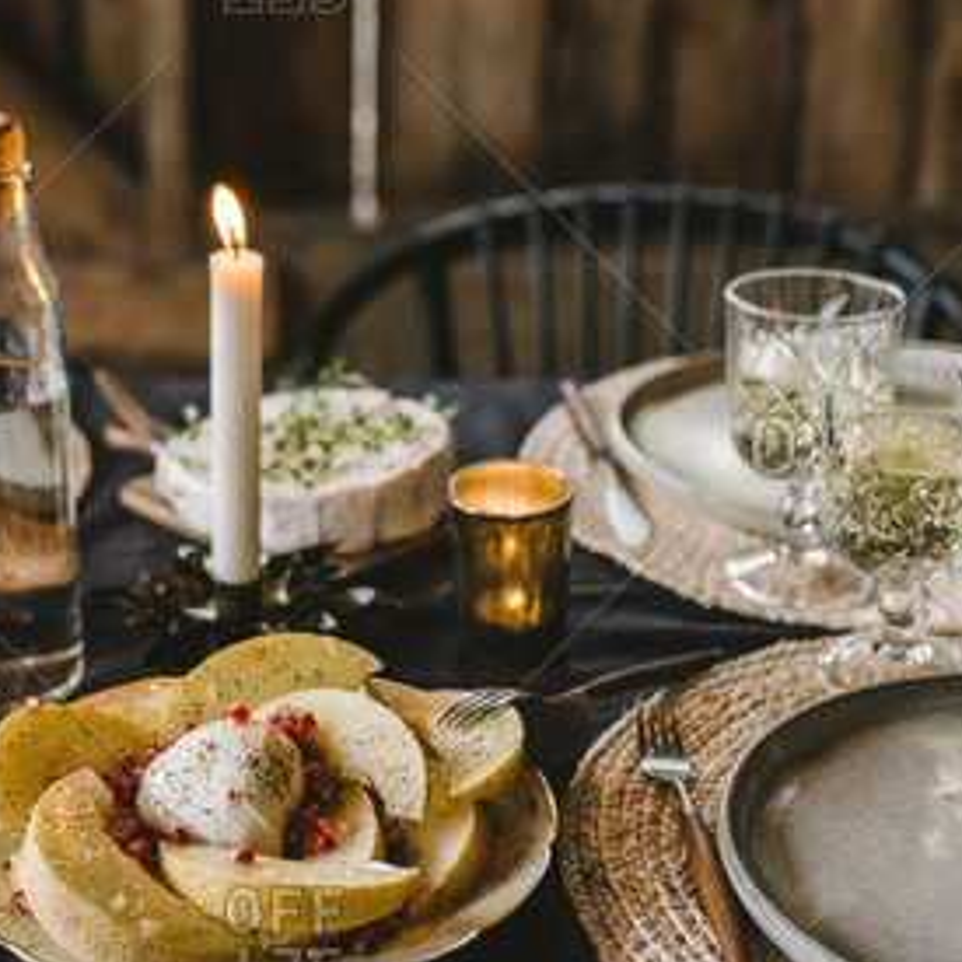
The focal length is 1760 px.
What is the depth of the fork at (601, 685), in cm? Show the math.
Opposite edges: (441, 716), (725, 654)
Real span ≈ 19.2 cm
Apparent span = √((725 - 441)² + (716 - 654)²) = 291 px
Distance from the camera = focal length · real span / apparent span = 1760 · 19.2 / 291 = 116.1 cm
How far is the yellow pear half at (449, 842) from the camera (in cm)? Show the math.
Opposite edges: (437, 765), (456, 899)
Real span ≈ 7.2 cm
Apparent span = √((456 - 437)² + (899 - 765)²) = 135 px
Distance from the camera = focal length · real span / apparent span = 1760 · 7.2 / 135 = 93.9 cm
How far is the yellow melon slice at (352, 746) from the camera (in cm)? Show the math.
Opposite edges: (267, 702), (421, 818)
Real span ≈ 10.8 cm
Apparent span = √((421 - 267)² + (818 - 702)²) = 193 px
Distance from the camera = focal length · real span / apparent span = 1760 · 10.8 / 193 = 98.5 cm
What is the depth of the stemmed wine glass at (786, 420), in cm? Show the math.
Opposite edges: (816, 269), (816, 613)
Real span ≈ 26.0 cm
Apparent span = 613 - 269 = 344 px
Distance from the camera = focal length · real span / apparent span = 1760 · 26.0 / 344 = 133.0 cm
